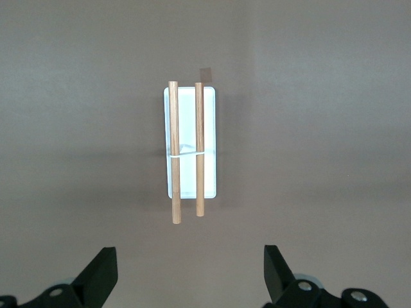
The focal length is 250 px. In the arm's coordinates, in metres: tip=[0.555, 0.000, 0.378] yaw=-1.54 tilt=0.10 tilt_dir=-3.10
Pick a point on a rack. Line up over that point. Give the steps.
Rack: at (175, 154)
Where the gripper would land: (201, 164)
Gap right in the picture ≈ -0.039 m
Gap up in the picture ≈ 0.023 m
Picture right, in the arm's axes = (cos(yaw), sin(yaw)) = (cos(-1.54), sin(-1.54)) = (0.031, -1.000)
Picture up, in the arm's axes = (-sin(yaw), cos(yaw)) = (1.000, 0.031)
Move = gap right · picture right + gap up · picture up = -0.039 · (0.031, -1.000) + 0.023 · (1.000, 0.031) = (0.022, 0.040) m
New position = tip + move = (0.555, 0.000) + (0.022, 0.040) = (0.577, 0.040) m
Distance to move = √(0.022² + 0.040²) = 0.046 m
Lined up before the move (within 0.02 m)? 0.046 ≥ 0.02, so no
